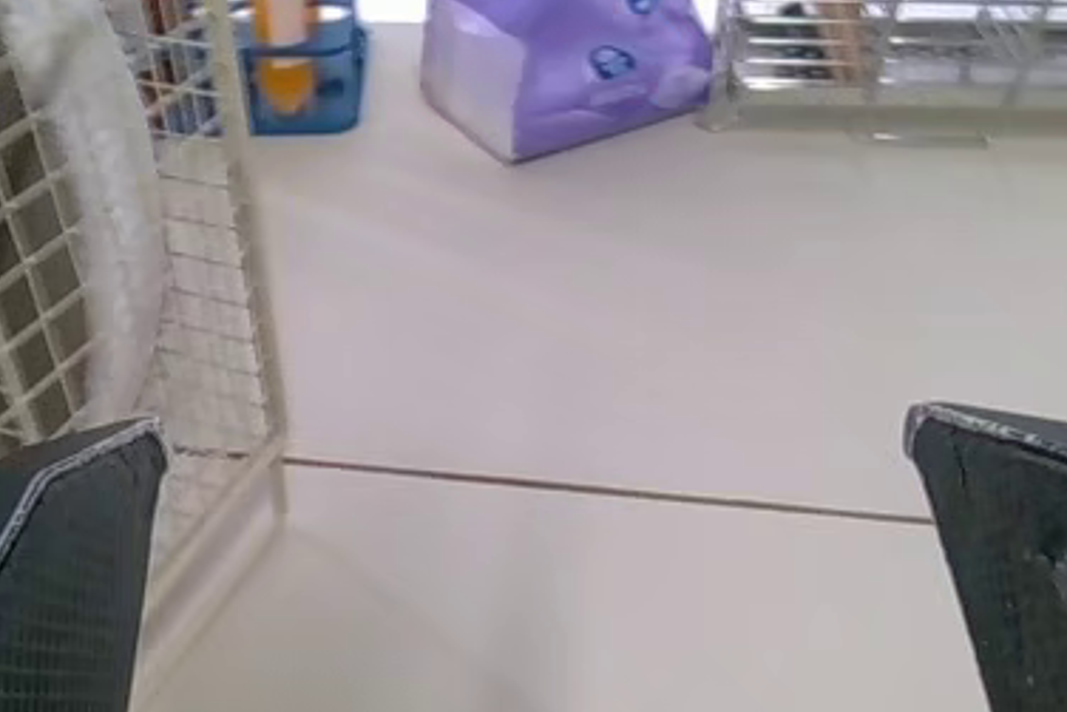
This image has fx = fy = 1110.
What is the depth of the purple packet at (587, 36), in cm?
55.1
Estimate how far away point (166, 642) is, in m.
0.319
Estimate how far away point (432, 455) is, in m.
0.379
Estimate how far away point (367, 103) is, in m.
0.593
